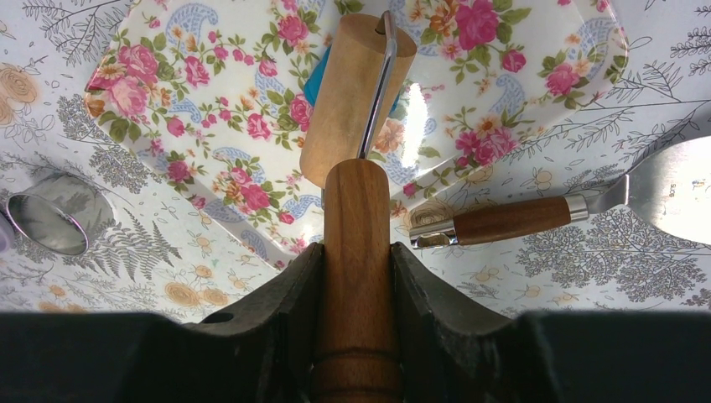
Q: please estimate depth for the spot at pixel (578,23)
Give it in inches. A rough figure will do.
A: 8 inches.
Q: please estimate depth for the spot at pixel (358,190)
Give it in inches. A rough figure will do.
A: 5 inches.
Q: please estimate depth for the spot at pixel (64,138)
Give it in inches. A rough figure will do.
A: 12 inches.
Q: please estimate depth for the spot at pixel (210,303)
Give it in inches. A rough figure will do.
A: 16 inches.
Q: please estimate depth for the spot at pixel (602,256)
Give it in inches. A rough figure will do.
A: 11 inches.
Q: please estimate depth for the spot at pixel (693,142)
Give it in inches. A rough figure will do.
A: 8 inches.
